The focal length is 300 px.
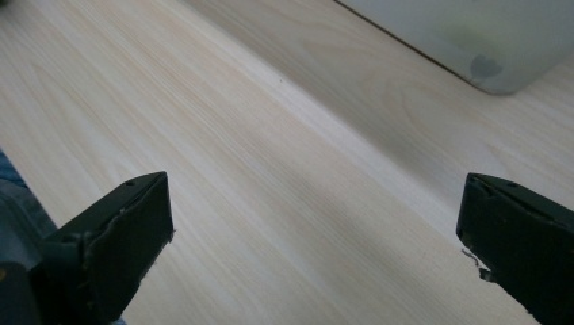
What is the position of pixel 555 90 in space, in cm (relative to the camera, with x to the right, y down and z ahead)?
(18.7, -5.0, 20.3)

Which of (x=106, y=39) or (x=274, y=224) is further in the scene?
(x=106, y=39)

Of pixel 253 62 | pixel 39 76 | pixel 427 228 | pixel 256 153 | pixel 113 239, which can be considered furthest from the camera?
pixel 39 76

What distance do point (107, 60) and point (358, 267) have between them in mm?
275

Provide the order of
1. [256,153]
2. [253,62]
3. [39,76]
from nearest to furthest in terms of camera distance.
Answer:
[256,153] < [253,62] < [39,76]

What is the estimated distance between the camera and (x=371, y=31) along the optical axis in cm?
23.6

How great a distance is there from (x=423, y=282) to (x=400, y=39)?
0.177 m

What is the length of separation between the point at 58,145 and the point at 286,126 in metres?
0.196

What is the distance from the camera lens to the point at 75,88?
26.3cm

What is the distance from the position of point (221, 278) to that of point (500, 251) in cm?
17.0

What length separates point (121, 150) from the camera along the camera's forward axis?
0.782ft

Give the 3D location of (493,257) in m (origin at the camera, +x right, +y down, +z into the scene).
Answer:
(0.053, 0.025, 0.075)

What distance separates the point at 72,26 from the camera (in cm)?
28.5

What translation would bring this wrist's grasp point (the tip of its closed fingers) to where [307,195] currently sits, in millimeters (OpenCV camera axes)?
(6, 17, 95)

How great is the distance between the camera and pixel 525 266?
0.067m

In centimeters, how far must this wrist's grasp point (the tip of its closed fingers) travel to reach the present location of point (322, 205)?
9.6

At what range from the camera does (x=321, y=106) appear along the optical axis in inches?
8.83

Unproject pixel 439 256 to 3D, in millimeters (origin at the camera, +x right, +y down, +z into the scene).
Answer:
(97, 60, 186)

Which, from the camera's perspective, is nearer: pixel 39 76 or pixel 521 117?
pixel 521 117

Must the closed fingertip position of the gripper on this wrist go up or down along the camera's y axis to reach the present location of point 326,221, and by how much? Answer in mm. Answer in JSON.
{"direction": "down", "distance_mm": 34}

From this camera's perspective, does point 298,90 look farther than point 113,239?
Yes

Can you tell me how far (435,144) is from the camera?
205 millimetres

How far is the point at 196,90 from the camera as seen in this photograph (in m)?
0.244

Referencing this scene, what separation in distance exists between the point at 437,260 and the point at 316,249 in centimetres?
7.7

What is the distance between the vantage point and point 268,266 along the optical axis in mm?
198

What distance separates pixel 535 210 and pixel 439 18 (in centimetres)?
16.1

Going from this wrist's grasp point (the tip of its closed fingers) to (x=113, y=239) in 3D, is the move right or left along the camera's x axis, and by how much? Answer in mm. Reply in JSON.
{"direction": "left", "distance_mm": 47}
